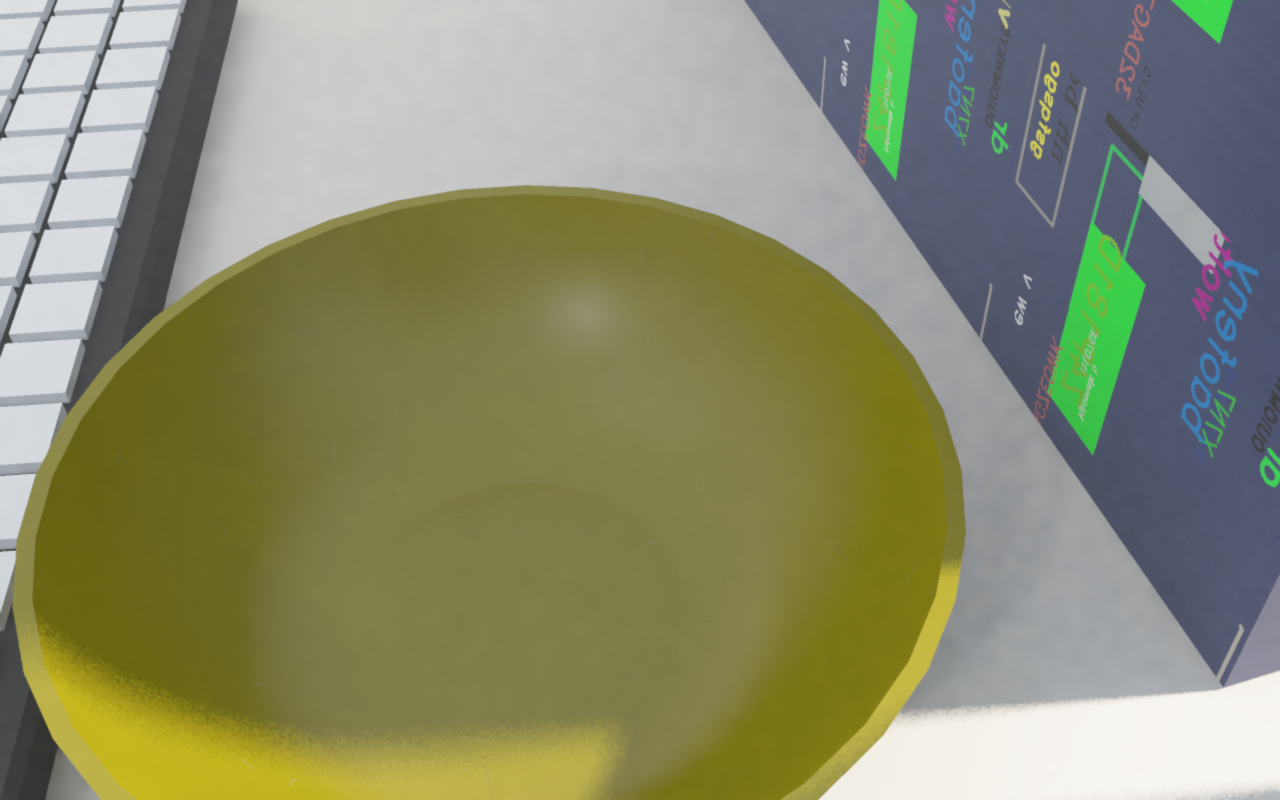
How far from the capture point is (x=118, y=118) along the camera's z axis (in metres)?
0.36

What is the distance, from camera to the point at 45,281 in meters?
0.32

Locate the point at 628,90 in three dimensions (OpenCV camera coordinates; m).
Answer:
(-0.003, -0.085, 0.391)

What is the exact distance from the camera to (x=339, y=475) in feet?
0.94

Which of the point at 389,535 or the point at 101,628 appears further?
the point at 389,535

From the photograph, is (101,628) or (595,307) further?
(595,307)

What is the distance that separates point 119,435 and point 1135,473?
0.19m

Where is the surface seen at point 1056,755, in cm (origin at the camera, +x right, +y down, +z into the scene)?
(7.3, 6.2, 24.8)

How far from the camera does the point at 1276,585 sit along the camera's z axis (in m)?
0.23

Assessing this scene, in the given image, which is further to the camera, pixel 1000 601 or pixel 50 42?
pixel 50 42

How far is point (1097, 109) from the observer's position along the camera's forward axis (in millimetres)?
250

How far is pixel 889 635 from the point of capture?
0.750 feet

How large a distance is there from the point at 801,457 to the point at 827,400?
12 mm

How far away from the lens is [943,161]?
1.035 feet

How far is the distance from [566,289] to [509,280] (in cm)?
1.2

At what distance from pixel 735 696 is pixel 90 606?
0.362ft

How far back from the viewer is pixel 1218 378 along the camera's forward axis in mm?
234

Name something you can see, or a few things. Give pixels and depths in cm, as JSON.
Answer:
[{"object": "bowl", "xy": [493, 518], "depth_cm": 28.2}]
